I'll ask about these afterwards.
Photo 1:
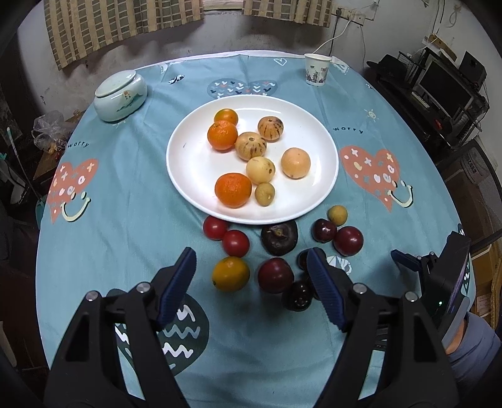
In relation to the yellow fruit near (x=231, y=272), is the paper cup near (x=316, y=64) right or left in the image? right
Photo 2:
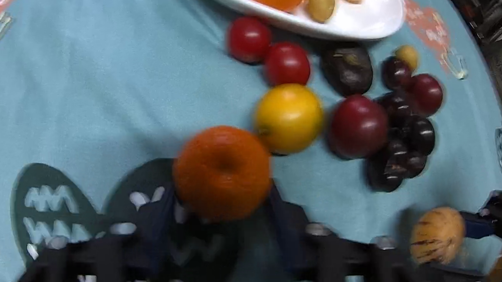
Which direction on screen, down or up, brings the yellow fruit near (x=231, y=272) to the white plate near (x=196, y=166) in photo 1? up
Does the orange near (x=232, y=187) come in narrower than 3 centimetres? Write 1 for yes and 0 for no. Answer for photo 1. 0
